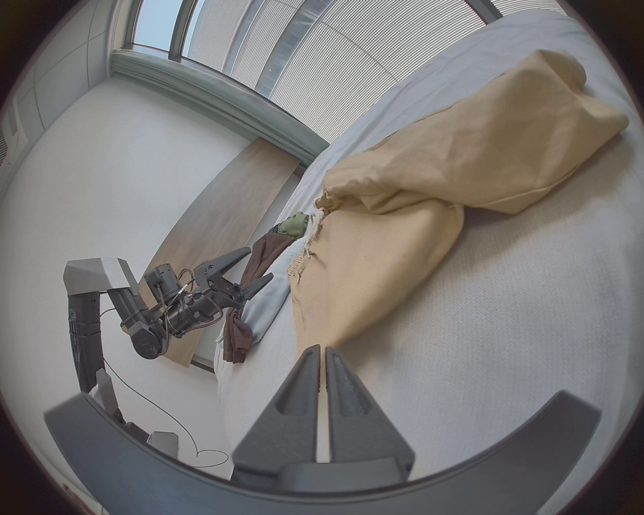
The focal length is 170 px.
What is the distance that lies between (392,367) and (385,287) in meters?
0.059

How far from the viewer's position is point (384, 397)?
93 millimetres

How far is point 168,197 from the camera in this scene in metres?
0.761

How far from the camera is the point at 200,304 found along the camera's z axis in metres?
0.238

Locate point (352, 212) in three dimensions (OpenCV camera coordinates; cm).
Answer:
(3.4, -4.9, 18.0)

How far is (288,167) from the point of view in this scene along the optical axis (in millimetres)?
1187

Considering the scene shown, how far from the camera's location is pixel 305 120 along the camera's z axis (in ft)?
3.393

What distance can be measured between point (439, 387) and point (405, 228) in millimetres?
99

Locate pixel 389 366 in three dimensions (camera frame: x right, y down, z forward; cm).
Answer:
(4.8, 7.6, 10.4)

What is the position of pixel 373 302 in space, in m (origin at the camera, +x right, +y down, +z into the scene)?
(0.032, 0.027, 0.101)

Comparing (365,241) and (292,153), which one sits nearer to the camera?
(365,241)

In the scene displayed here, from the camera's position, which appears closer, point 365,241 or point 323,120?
point 365,241

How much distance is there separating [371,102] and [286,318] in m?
1.252

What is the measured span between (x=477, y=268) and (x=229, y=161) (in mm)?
1350

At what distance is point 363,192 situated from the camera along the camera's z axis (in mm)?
135

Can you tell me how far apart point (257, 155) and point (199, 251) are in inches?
31.03

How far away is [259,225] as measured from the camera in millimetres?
987

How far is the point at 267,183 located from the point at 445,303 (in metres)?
1.202

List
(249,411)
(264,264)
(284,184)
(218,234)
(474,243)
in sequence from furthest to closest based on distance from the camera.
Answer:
(284,184), (218,234), (264,264), (249,411), (474,243)

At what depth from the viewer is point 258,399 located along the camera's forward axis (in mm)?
217

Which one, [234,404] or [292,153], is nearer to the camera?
[234,404]

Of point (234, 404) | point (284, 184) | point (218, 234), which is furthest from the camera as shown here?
point (284, 184)

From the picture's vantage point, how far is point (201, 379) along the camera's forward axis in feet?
1.997
